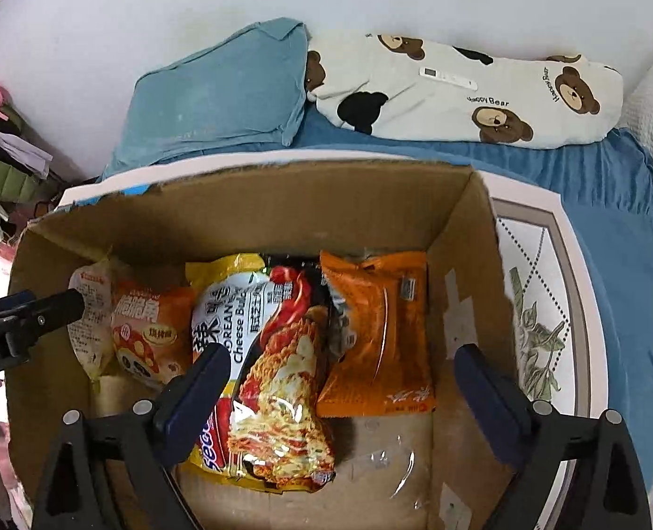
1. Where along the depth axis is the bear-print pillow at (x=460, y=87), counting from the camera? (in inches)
23.1
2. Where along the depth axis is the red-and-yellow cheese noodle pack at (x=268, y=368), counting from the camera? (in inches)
6.1
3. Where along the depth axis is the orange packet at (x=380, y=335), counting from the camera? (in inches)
6.5
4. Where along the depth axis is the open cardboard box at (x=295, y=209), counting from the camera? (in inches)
5.6
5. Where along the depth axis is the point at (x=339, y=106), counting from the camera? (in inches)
25.7
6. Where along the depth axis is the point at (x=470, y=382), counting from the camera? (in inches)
3.4
